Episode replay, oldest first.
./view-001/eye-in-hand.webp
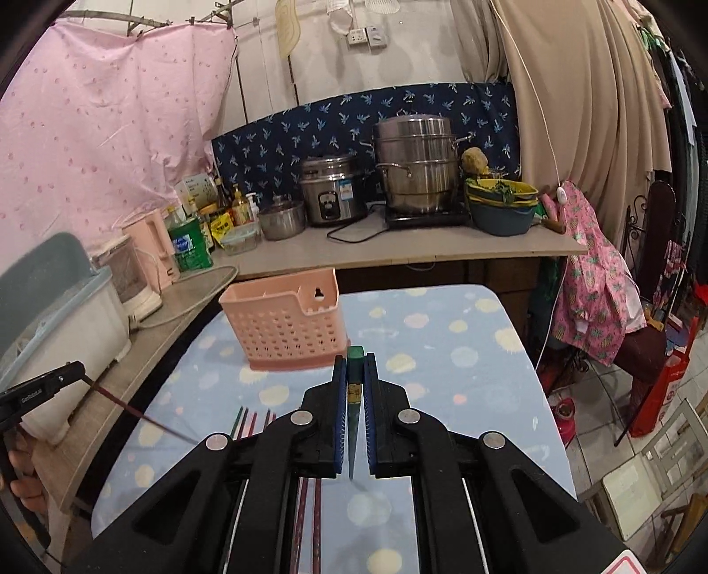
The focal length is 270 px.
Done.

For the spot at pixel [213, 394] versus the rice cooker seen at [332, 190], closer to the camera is the spot at pixel [213, 394].
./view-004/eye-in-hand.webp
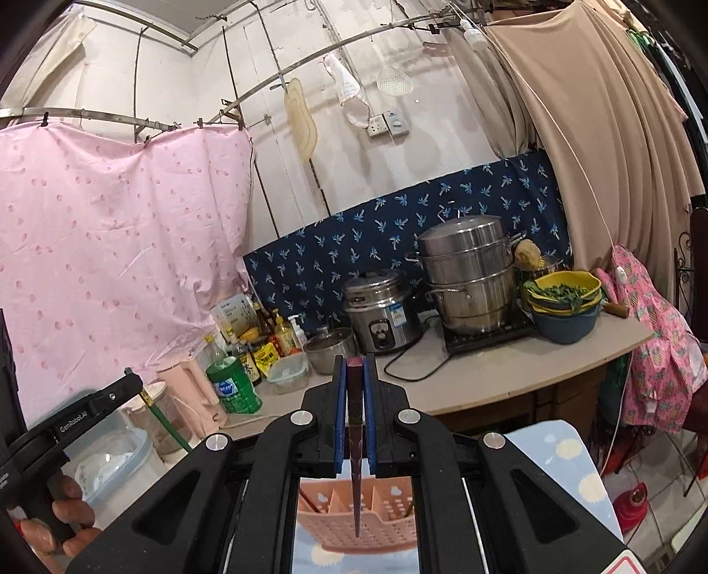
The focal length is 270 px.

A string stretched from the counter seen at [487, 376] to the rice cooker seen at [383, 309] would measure 38.8 centimeters.
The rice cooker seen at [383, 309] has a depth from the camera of 87.4 centimeters.
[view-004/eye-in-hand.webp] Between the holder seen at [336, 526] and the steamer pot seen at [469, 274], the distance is 65.0 centimeters.
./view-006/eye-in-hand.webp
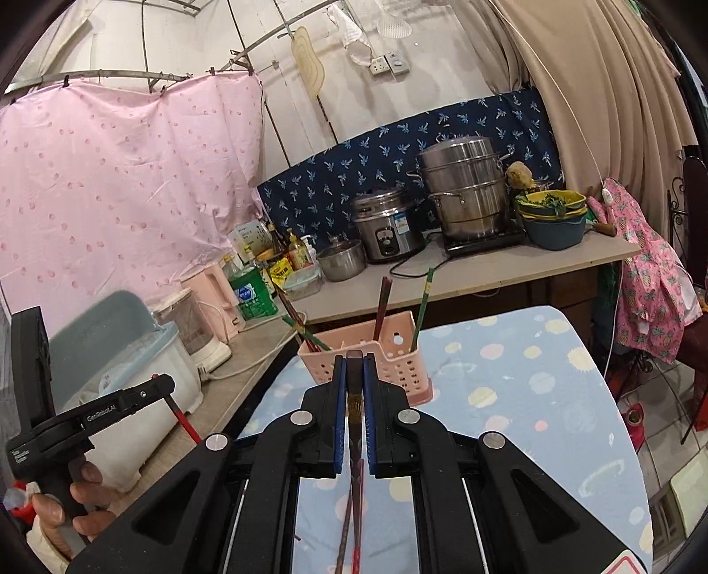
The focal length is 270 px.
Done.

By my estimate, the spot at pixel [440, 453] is 5.8 centimeters from the camera.
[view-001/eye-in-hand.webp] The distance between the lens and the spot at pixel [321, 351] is 43.5 centimeters.
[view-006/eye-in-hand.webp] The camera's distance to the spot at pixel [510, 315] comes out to 53.2 centimeters.
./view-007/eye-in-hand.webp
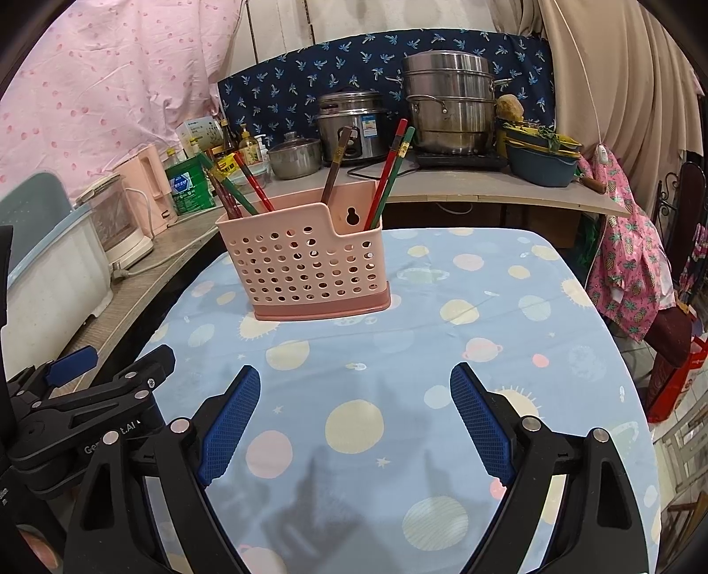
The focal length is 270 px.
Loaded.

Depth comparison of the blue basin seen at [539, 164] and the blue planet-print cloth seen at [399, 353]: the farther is the blue basin.
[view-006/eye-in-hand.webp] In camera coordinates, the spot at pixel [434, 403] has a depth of 41.1 centimeters.
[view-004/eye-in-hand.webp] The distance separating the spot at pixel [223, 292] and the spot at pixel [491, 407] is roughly 113.4 centimeters.
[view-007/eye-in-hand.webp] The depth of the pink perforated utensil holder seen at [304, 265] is 29.8 centimeters.
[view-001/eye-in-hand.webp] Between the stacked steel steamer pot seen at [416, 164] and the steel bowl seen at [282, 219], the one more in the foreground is the stacked steel steamer pot.
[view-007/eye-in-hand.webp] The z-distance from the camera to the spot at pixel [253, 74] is 82.9 centimeters.
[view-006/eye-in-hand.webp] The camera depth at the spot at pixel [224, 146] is 100.1 centimeters.
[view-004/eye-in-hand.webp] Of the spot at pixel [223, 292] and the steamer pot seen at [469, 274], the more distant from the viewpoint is the spot at pixel [223, 292].
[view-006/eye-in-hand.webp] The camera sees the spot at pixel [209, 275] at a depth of 76.2 centimeters.
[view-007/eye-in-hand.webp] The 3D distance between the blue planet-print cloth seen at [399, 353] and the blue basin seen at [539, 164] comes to 63.7 centimeters.
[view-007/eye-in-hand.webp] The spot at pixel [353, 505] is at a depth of 16.7 centimeters.
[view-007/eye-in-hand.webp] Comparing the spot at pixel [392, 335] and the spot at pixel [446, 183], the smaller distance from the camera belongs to the spot at pixel [392, 335].
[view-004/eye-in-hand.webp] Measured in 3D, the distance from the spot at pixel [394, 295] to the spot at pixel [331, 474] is 84.1 centimeters.
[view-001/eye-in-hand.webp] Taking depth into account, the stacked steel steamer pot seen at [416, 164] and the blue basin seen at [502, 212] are 28.8 centimeters apart.
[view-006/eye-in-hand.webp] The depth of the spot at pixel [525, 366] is 39.1 centimeters.
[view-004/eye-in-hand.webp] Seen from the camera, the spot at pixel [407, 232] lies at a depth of 104.7 centimeters.
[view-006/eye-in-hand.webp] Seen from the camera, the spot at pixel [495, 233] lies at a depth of 78.9 centimeters.
